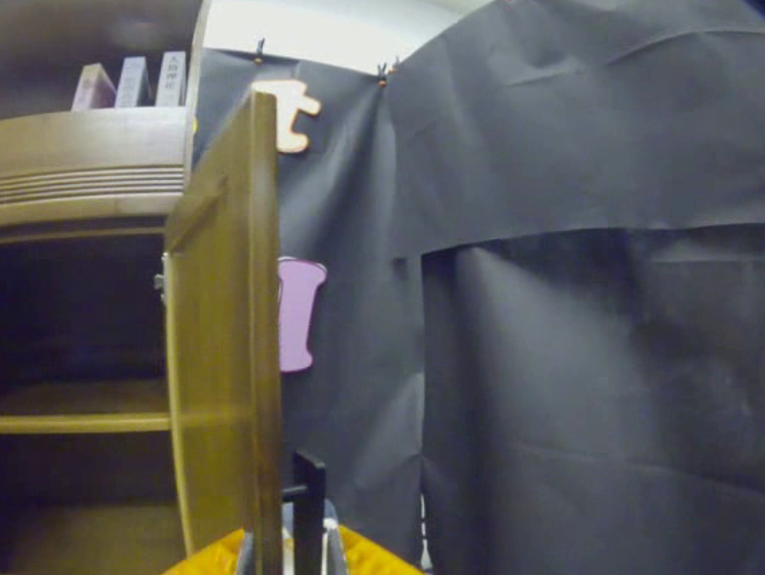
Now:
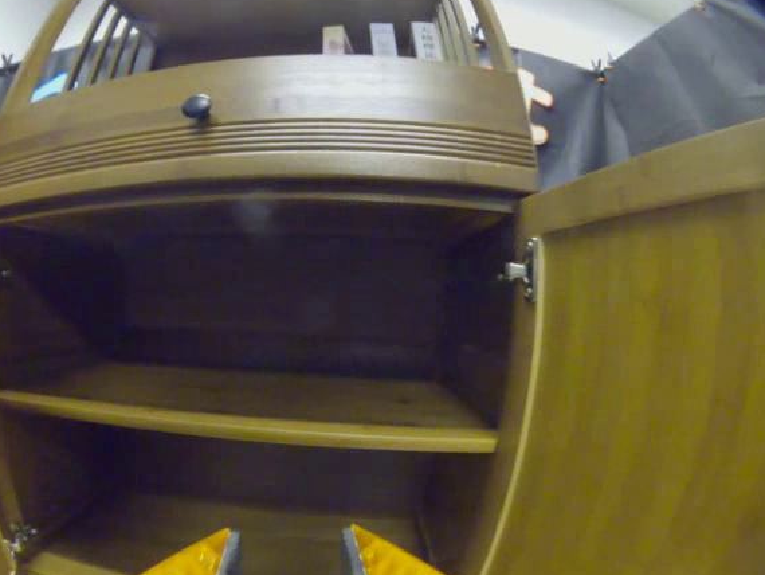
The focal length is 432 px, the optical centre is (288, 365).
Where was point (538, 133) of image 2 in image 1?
[298, 142]
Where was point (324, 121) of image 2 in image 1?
[14, 179]
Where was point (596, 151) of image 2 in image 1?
[359, 152]
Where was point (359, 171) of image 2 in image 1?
[32, 218]
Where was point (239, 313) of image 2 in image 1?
out of view
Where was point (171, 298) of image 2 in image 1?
out of view
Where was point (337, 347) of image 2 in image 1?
[79, 355]
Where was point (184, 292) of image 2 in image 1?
out of view
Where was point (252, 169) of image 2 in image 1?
out of view
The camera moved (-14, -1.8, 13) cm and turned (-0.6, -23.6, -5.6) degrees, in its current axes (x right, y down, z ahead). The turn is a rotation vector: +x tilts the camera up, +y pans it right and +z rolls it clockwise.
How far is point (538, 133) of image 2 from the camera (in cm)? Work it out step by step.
Match in image 1: (298, 142)
Lens distortion: too large to triangulate
Depth: about 90.5 cm
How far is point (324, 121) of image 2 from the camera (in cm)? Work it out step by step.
Match in image 1: (14, 179)
Lens distortion: too large to triangulate
Depth: about 32.2 cm
